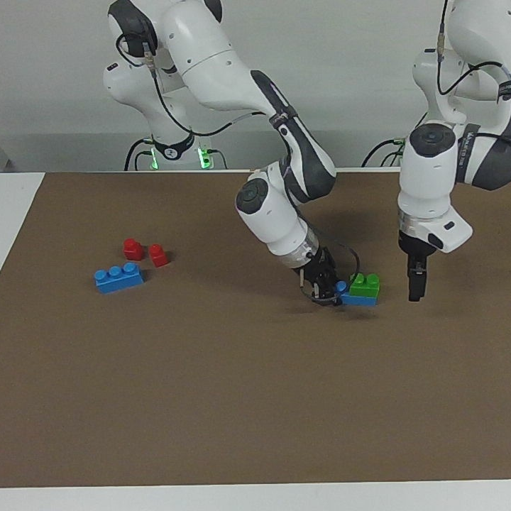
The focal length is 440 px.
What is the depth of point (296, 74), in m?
1.689
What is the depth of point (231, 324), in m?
0.962
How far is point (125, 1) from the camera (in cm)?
76.9
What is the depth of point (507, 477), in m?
0.788
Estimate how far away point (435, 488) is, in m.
0.776
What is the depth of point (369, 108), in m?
1.841
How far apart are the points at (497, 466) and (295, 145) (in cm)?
69.4
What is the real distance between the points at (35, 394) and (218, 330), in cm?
37.2
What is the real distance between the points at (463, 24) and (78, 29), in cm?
136.9
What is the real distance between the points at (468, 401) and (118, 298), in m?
0.787
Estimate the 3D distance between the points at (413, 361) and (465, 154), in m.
0.444
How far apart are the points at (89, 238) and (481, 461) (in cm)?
100.9
